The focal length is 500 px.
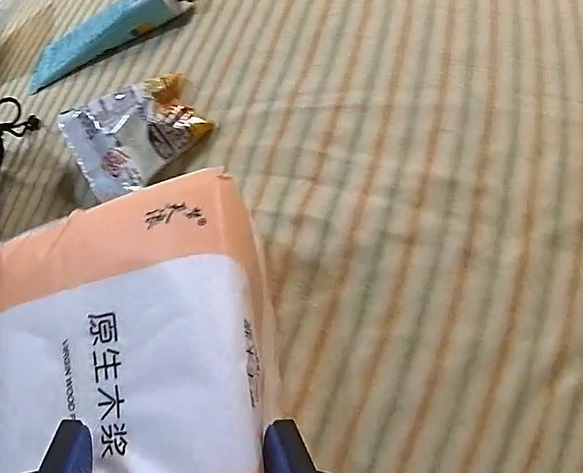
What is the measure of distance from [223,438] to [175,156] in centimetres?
13.0

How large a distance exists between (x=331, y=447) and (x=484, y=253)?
3.06 inches

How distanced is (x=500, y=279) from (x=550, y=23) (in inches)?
4.66

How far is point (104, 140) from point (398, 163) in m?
0.119

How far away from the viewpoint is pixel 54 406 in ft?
0.385

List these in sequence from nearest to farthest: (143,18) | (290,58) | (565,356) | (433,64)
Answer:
(565,356)
(433,64)
(290,58)
(143,18)

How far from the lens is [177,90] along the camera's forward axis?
0.219 metres

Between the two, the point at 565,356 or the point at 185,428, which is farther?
the point at 565,356

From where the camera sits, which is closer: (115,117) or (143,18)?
(115,117)

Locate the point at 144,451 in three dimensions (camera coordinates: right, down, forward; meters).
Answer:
(-0.034, 0.051, 0.107)

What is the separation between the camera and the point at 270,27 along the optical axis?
0.220 meters

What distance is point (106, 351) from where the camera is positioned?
0.118 meters

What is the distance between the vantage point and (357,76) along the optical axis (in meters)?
0.194

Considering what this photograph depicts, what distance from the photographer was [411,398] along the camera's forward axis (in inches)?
5.63

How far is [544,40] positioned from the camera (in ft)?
0.585

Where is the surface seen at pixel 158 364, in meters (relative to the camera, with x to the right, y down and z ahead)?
(-0.031, 0.030, 0.113)

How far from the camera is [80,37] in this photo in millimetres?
248

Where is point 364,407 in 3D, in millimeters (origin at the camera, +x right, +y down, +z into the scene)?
(24, 51, 146)

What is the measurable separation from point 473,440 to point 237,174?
4.96 inches

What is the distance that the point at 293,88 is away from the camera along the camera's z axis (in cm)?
20.1

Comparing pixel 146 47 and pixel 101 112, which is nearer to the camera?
pixel 101 112

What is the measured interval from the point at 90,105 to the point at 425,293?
0.158 metres

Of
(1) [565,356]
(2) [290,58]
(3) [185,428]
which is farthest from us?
(2) [290,58]
